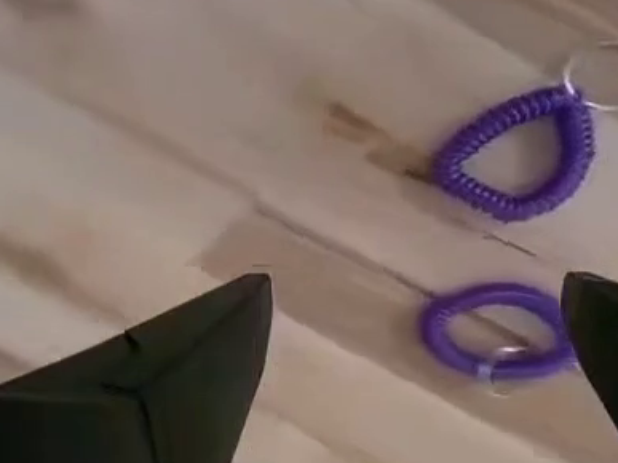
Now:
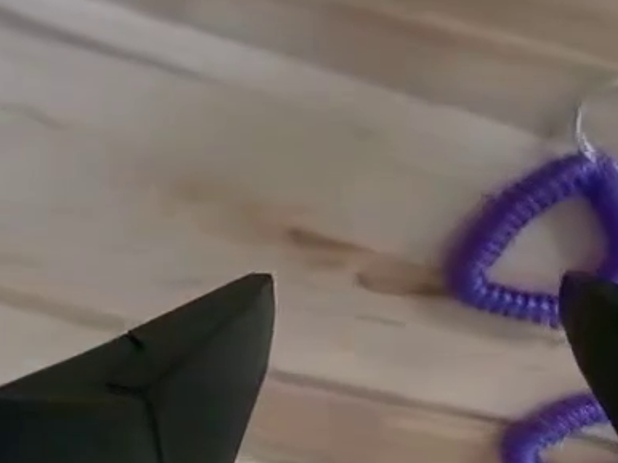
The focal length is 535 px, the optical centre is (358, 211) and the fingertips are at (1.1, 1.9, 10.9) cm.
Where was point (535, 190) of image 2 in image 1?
[520, 107]
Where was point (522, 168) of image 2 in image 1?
[518, 90]
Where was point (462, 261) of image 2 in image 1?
[447, 152]
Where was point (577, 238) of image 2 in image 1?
[537, 149]
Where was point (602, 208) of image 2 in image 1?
[564, 129]
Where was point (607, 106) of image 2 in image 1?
[595, 57]
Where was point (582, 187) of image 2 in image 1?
[554, 110]
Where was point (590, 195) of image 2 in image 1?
[558, 117]
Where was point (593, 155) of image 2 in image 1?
[569, 90]
